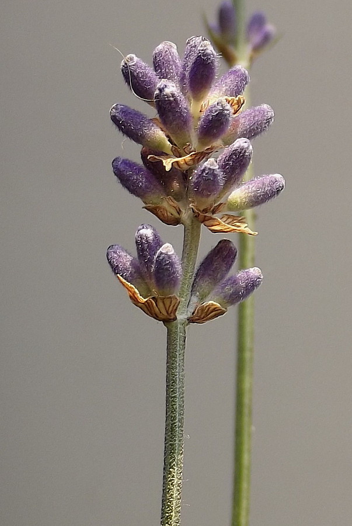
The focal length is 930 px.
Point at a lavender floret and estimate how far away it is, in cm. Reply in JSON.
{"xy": [213, 269], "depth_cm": 8.5}
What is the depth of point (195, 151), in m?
0.083
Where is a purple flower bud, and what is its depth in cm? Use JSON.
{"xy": [174, 112], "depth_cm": 8.1}
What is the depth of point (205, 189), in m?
0.080
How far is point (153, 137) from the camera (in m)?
0.084
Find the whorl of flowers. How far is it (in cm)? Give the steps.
Position in the image: (189, 176)
Endpoints: (189, 319), (191, 38)
Size in the image = √((191 - 189)² + (319 - 38)²) = 281 px
Actual size ≈ 2.5 cm
Depth = focal length · actual size / size in the image = 930 · 2.5 / 281 = 8.3 cm
